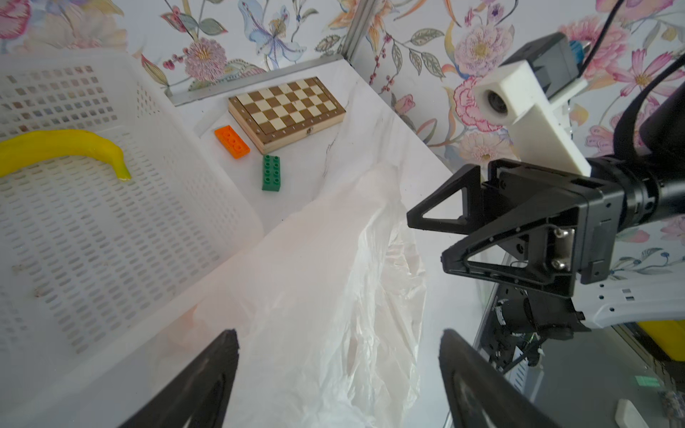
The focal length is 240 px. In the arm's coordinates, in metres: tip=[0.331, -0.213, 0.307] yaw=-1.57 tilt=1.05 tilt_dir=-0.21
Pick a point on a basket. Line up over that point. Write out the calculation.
Basket: at (112, 248)
Going straight down, the gripper lands at: (262, 359)
Error right in the image ~ -0.212 m
Error up in the image ~ 0.118 m
Image right, in the arm's axes = (cos(yaw), sin(yaw)) = (cos(-1.57), sin(-1.57)) = (0.001, -1.000)
Image up, in the arm's axes = (-sin(yaw), cos(yaw)) = (1.000, 0.001)
Move = error right * image right + error up * image up = -0.212 * (0.001, -1.000) + 0.118 * (1.000, 0.001) = (0.118, 0.212) m
Goal = tip + move = (0.331, -0.213) + (0.118, 0.212) = (0.449, -0.001) m
Distance to move = sqrt(0.118**2 + 0.212**2) = 0.243 m
Lined up before moving (within 0.02 m)? 0.243 >= 0.02, so no
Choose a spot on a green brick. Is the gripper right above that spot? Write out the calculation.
Green brick: at (272, 161)
Going straight down, the gripper lands at: (262, 359)
Error right in the image ~ -0.031 m (measured in the arm's xy plane; from this camera angle, the point appears right of the landing spot)
Error up in the image ~ 0.305 m
Image right, in the arm's axes = (cos(yaw), sin(yaw)) = (cos(-1.57), sin(-1.57)) = (0.001, -1.000)
Image up, in the arm's axes = (-sin(yaw), cos(yaw)) = (1.000, 0.001)
Move = error right * image right + error up * image up = -0.031 * (0.001, -1.000) + 0.305 * (1.000, 0.001) = (0.305, 0.031) m
Goal = tip + move = (0.331, -0.213) + (0.305, 0.031) = (0.636, -0.182) m
Distance to move = sqrt(0.305**2 + 0.031**2) = 0.307 m
Lined up (within 0.02 m)? 0.307 >= 0.02, so no
